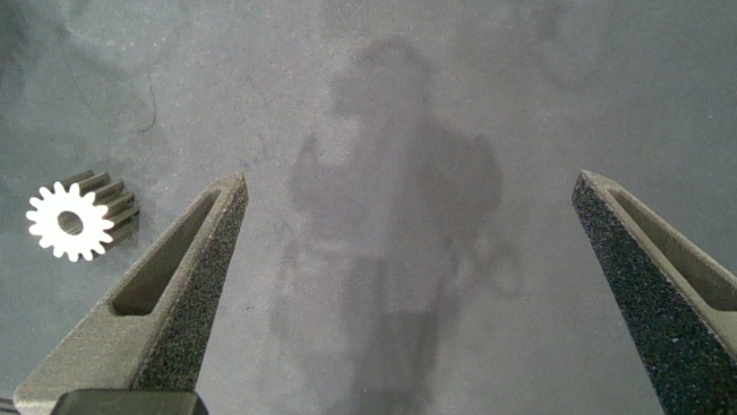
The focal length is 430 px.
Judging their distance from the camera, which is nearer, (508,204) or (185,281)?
(185,281)

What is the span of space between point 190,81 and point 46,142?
103mm

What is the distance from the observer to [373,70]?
0.25 m

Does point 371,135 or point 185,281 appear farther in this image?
point 371,135

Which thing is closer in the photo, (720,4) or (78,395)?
(78,395)

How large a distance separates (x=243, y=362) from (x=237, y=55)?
0.703 feet

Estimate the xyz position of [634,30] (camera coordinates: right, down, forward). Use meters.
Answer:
(0.153, -0.101, 0.242)

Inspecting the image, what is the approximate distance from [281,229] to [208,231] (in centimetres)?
18.6

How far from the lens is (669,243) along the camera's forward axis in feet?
0.31

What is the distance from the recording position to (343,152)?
0.27 m

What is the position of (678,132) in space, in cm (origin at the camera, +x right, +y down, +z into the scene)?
(19.0, -4.6, 25.8)

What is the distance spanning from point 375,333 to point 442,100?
16.7 cm

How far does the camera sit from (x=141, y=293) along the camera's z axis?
8.4cm

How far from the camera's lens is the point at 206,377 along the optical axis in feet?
1.05

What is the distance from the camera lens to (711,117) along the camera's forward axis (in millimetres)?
255

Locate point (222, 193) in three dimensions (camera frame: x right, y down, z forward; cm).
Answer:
(-3.8, -0.4, 11.2)

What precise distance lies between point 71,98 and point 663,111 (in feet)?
1.18

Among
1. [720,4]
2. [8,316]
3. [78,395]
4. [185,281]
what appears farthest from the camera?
[8,316]

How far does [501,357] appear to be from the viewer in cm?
30.9

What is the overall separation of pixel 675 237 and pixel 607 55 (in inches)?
7.60

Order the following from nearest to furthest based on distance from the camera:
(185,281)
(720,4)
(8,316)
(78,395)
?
(78,395)
(185,281)
(720,4)
(8,316)

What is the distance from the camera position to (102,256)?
291 mm

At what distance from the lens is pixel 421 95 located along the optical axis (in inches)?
10.03
